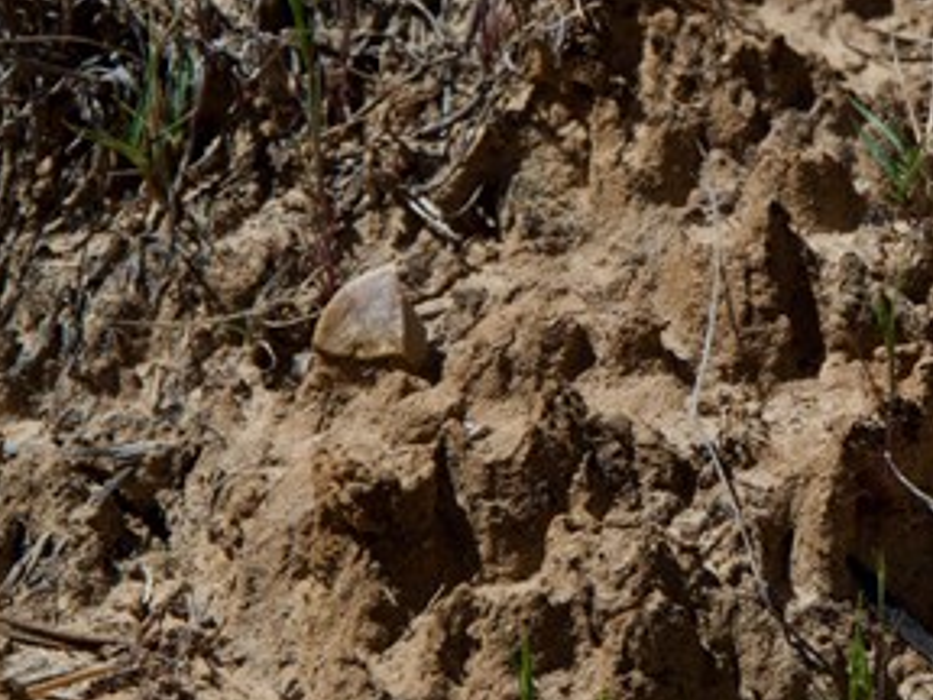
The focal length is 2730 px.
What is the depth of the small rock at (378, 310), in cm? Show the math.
Edges: (311, 339), (428, 339)
True span ≈ 13.9 cm
Span in pixels = 428 - 311 = 117 px
Depth = focal length * true span / span in pixels = 2730 * 13.9 / 117 = 324.3 cm
